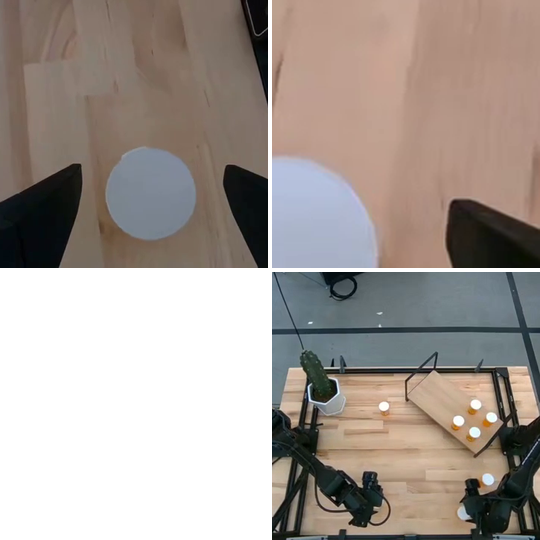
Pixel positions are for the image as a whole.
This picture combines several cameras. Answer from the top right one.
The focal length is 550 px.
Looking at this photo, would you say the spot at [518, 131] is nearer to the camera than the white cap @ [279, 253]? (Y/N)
N
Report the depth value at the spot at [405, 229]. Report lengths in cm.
19.3 cm
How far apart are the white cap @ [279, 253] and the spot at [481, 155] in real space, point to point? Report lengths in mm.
97 mm
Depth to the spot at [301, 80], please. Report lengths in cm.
19.8 cm
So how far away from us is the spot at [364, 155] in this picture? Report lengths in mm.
196 mm
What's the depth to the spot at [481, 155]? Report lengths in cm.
20.3 cm
